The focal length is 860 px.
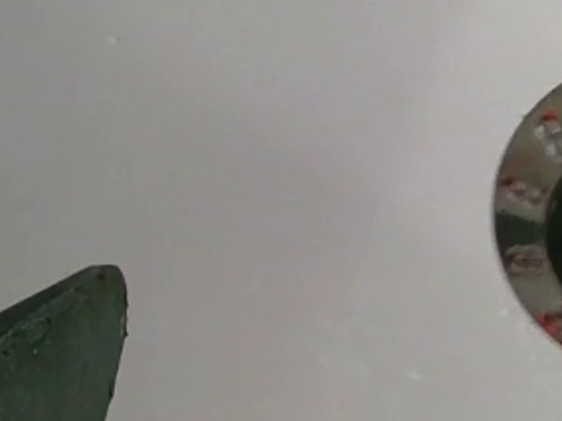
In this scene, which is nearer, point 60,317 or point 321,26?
point 60,317

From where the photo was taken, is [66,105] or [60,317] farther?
[66,105]

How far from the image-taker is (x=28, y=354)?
0.115 metres

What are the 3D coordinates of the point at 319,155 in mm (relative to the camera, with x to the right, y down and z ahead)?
(29, -40, 613)

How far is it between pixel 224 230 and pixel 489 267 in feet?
0.636

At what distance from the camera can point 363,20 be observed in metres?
0.608

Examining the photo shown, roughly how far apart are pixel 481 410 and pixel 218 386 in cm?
19.2

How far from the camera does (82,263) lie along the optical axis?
615mm

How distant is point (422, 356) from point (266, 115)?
0.681 feet

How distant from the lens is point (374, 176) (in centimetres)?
61.4

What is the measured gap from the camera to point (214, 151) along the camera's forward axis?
24.07 inches

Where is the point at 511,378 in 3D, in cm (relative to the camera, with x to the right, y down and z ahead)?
(17.0, 12.4, 62.0)

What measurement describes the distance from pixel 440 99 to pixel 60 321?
517mm

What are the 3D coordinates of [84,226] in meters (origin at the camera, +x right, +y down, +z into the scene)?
(-0.134, 0.010, 0.613)

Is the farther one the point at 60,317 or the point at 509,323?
the point at 509,323

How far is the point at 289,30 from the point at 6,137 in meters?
0.207

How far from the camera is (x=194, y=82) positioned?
0.608 m

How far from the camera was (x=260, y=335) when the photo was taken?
0.619 meters

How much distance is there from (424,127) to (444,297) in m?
0.125

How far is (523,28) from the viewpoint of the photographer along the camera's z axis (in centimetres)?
61.0

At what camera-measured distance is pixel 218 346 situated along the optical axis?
2.031ft
